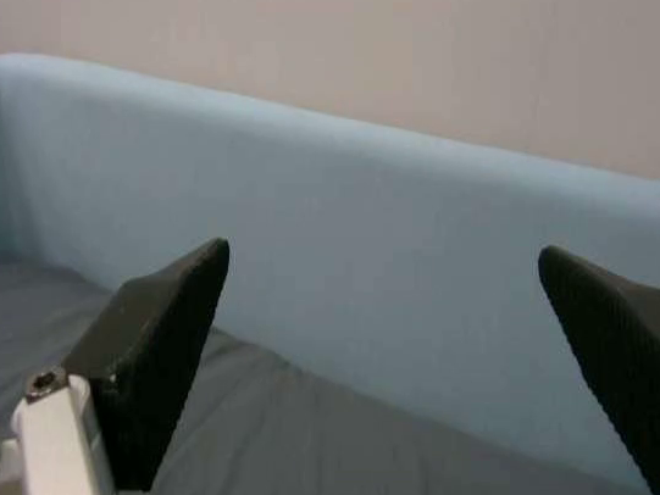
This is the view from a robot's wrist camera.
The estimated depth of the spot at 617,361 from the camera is 90mm.
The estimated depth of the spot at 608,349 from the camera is 93mm.
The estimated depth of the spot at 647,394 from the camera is 81mm.
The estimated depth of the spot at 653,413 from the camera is 80mm.
